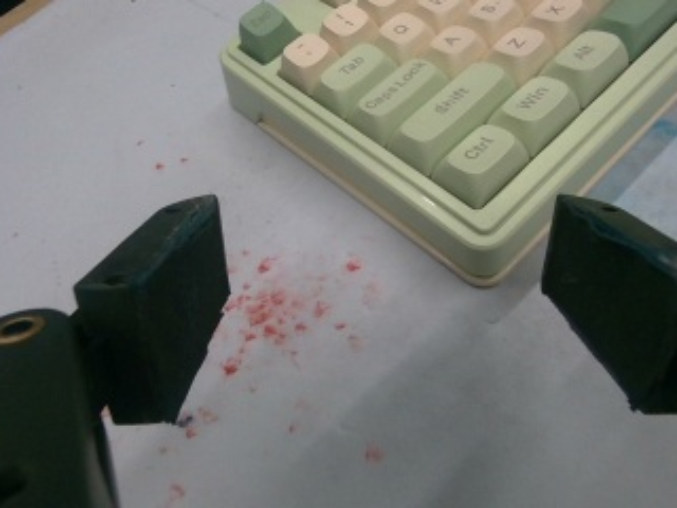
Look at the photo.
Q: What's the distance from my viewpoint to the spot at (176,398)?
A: Estimated at 3.2 inches.
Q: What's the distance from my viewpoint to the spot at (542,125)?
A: Estimated at 4.9 inches.
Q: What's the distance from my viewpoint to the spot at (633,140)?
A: Estimated at 5.6 inches.
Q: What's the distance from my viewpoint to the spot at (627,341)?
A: Estimated at 3.1 inches.
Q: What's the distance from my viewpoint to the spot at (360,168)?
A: Estimated at 5.7 inches.
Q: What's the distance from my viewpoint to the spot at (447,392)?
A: Estimated at 4.8 inches.
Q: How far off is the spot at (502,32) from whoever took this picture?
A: 5.9 inches or so.
